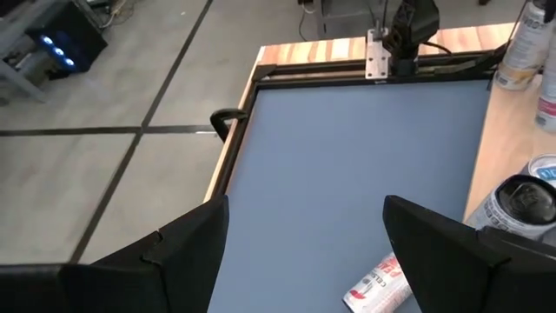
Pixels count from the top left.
1. If the end effector should aim straight at the white can near (380, 291), what in-plane move is needed (mm)? A rough figure will do.
128 to the right, 249 down
2. Would moving the gripper 80 mm in its pointing direction leave it still before the silver canned beverage near (539, 168)?
Yes.
3. Side of the silver canned beverage near (539, 168) with respect to the end effector: left or right?
right
